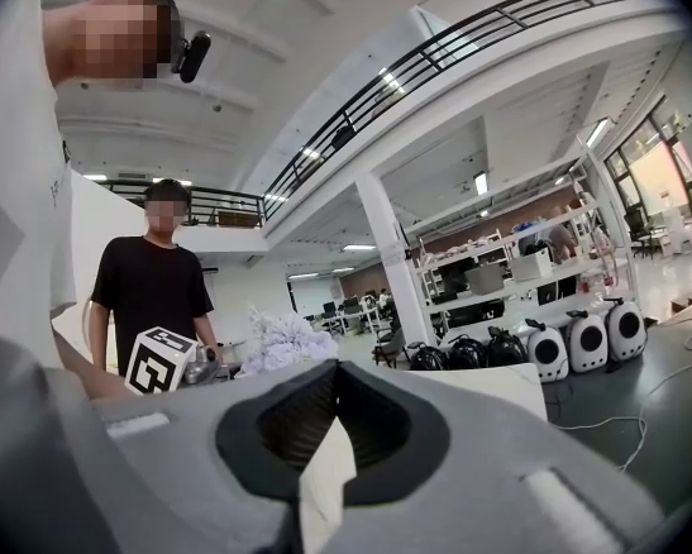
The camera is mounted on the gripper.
- From the camera, how far is the spot at (286,106) (feet)? Round it.
- roughly 10 feet
- Let me know the depth of the spot at (437,101). [feet] Round it.
- roughly 4 feet
- What's the spatial distance between the spot at (180,173) and the spot at (352,120) (feet)? Round it.
- roughly 18 feet
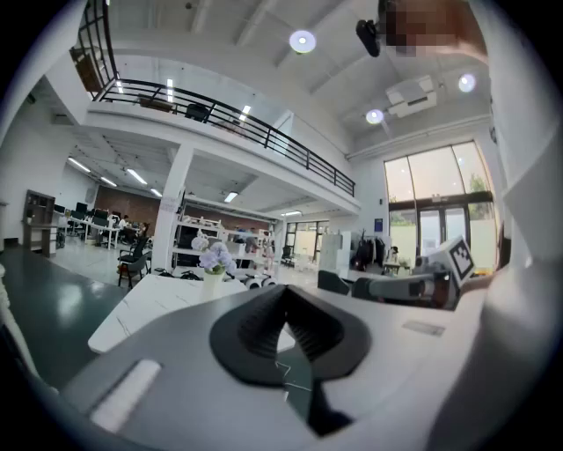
- From the camera, how far is the spot at (195,137) (feet)? Round it.
- roughly 6 feet
- Let me know the depth of the spot at (339,214). [feet] Round it.
- roughly 18 feet
- What's the spatial distance between the spot at (291,121) and the spot at (243,140) (feet)? Round it.
- roughly 8 feet
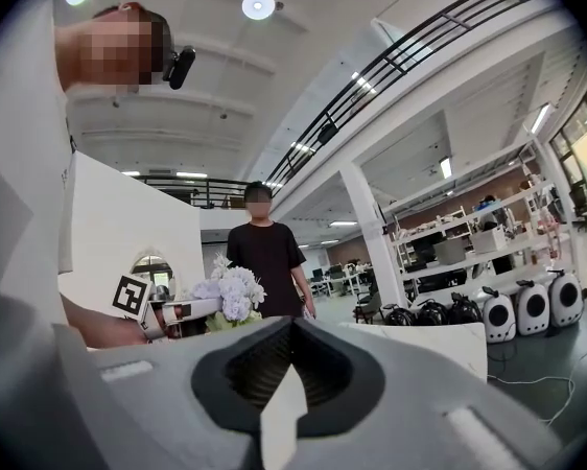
- From the camera, how far is the spot at (188,172) (feet)? Round it.
- roughly 18 feet
- Let me know the depth of the spot at (282,218). [feet] Round it.
- roughly 12 feet
- What's the spatial distance between the spot at (188,172) and the spot at (369,306) (feet)? Round it.
- roughly 24 feet
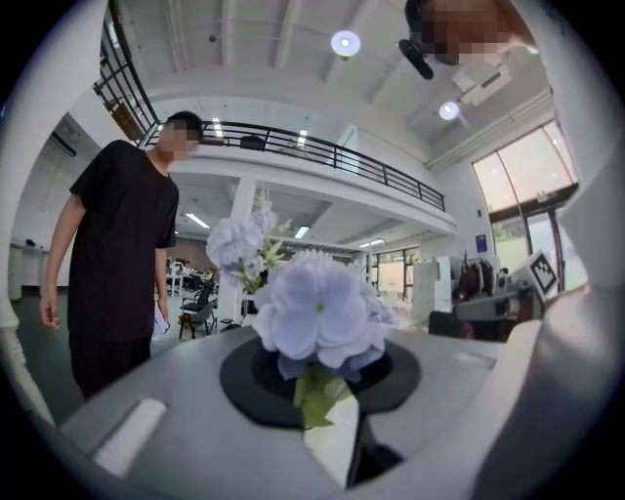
- From the camera, how far is the spot at (330,179) (feet)? Round it.
- roughly 8 feet
- Let me know the depth of the spot at (429,312). [feet] Round it.
- roughly 12 feet
- What's the spatial distance between the spot at (361,196) and the spot at (420,251) (feet)? Round it.
- roughly 12 feet
